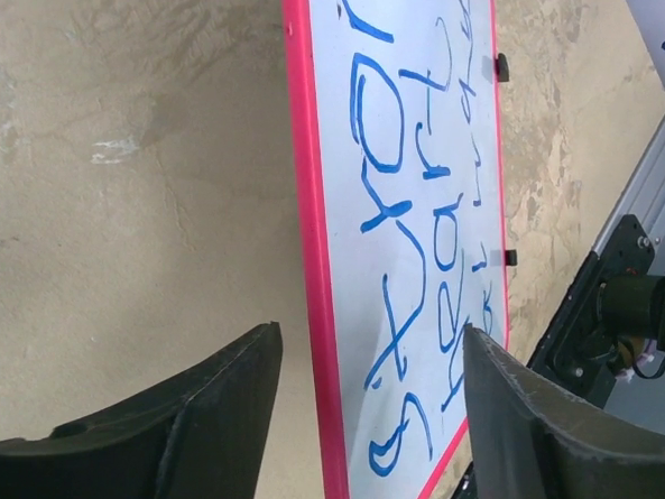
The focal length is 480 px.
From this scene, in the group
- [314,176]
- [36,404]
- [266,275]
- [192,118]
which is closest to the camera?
[314,176]

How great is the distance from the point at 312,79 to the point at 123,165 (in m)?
0.179

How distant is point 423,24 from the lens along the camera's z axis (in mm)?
217

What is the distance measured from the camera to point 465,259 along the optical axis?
0.266 m

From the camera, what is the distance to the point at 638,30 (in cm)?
50.4

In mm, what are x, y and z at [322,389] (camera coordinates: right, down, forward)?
(-3, 39, 136)

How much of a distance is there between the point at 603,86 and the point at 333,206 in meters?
0.466

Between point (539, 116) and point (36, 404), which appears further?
point (539, 116)

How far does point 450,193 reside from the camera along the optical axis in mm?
244

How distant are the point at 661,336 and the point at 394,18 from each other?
1.197 ft

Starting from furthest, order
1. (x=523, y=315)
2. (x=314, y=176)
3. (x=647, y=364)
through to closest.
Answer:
(x=647, y=364), (x=523, y=315), (x=314, y=176)

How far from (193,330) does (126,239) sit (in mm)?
63

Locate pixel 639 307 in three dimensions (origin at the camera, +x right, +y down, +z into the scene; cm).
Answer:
(28.2, 5.4, 40.8)

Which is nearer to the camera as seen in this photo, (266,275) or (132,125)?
(132,125)

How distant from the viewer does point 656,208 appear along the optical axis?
518 millimetres

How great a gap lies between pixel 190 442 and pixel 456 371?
18.4 centimetres

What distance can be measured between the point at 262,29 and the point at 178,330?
19.0 centimetres

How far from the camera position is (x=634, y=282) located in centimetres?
42.4

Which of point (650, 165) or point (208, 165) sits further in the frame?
point (650, 165)

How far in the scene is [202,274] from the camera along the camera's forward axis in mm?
295

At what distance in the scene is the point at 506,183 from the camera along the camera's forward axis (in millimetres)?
410

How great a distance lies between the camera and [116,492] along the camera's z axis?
0.066m

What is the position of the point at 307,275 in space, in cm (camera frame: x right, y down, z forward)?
(-0.6, 0.7, 13.5)
